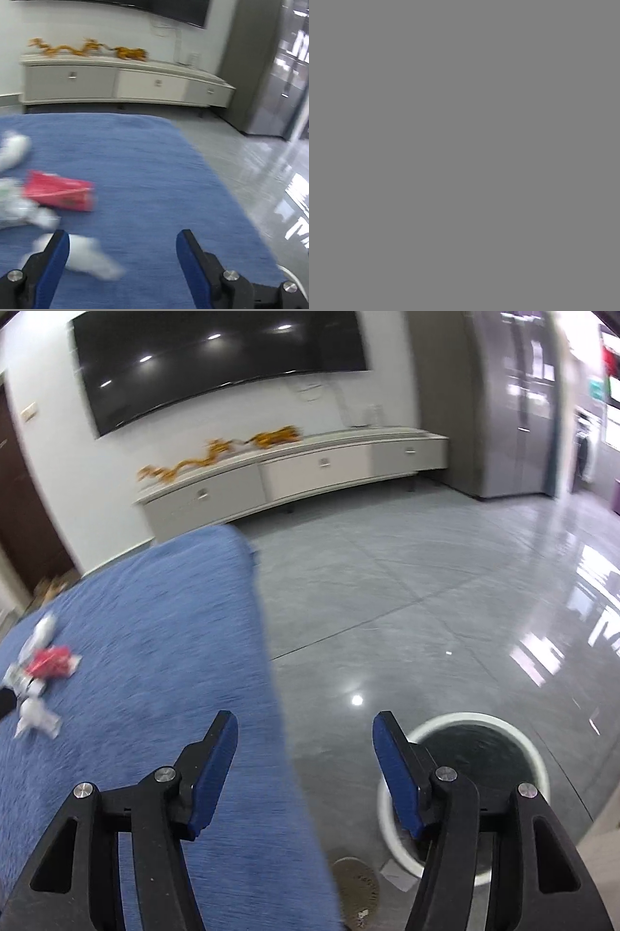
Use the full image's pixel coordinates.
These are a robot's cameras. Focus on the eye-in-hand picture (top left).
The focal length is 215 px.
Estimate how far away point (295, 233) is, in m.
0.906
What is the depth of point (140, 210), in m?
0.255
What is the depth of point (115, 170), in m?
0.303
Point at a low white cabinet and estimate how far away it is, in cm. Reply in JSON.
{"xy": [119, 83], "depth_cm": 138.7}
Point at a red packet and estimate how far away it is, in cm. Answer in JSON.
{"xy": [59, 193], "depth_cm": 21.3}
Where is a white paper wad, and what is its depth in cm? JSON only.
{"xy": [10, 154], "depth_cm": 25.5}
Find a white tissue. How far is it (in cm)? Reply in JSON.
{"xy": [90, 255], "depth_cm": 17.7}
